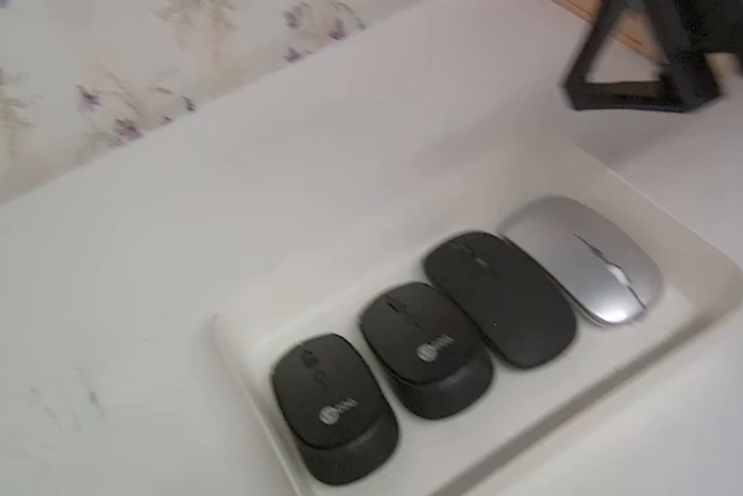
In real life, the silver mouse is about 0.11 m long.
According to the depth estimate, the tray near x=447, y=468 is 0.36 m from the camera.
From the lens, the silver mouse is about 0.42 m away.
